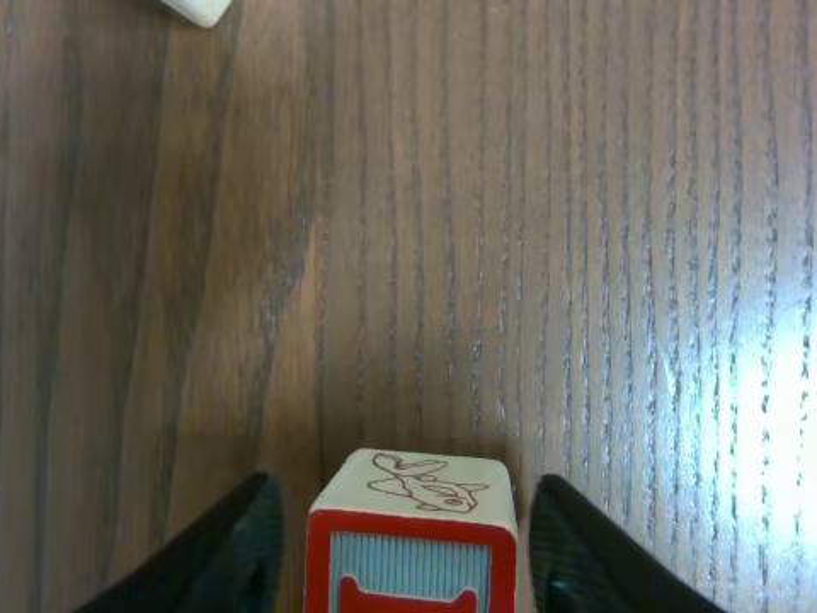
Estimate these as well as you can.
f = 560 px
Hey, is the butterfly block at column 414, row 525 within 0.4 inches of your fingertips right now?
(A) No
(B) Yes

(A) No

